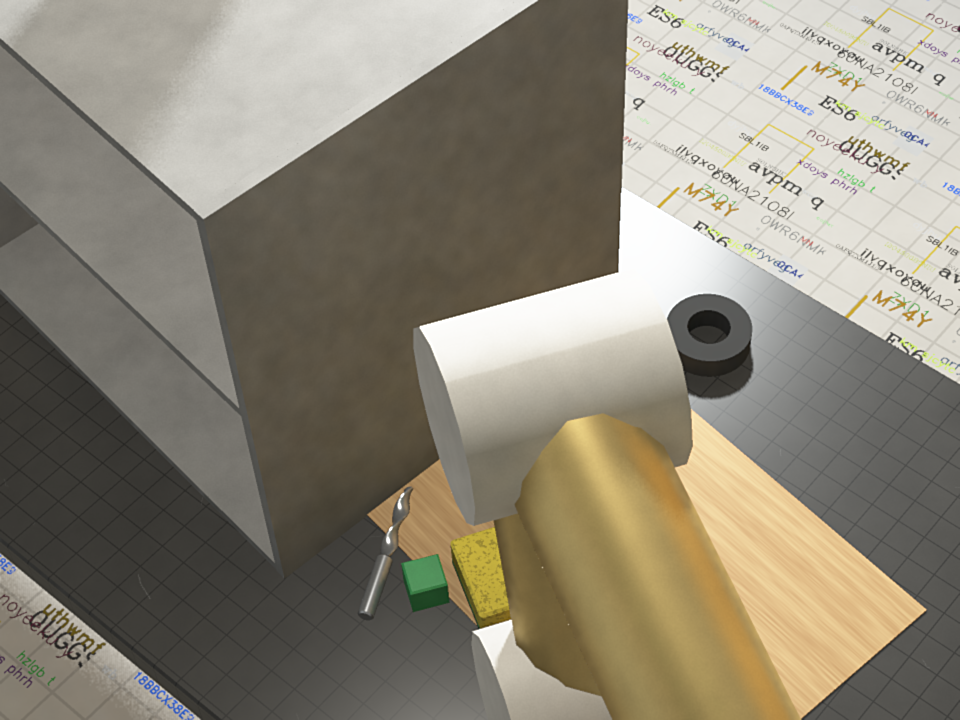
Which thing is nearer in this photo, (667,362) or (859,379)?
(667,362)

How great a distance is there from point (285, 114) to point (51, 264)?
47.6cm

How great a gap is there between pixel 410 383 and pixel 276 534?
0.133m

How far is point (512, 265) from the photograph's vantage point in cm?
126.2

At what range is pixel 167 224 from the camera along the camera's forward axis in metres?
1.247

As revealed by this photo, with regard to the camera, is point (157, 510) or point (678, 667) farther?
point (157, 510)

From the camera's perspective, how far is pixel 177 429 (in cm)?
136.8

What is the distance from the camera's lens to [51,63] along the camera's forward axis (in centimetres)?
108.4

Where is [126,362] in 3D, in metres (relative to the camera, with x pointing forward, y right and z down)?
(1.407, -0.262, 0.002)

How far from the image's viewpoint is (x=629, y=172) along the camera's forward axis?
2.362 metres

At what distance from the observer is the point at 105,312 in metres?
1.437

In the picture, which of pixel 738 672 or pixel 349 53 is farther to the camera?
pixel 349 53

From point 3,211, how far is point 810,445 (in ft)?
2.084

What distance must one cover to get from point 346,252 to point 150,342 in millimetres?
347

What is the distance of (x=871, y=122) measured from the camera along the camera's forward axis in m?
2.400

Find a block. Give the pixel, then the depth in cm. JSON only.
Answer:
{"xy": [425, 583], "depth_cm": 126.0}

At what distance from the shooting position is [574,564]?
86.6cm

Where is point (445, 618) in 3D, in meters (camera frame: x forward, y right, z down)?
(1.275, -0.023, 0.174)
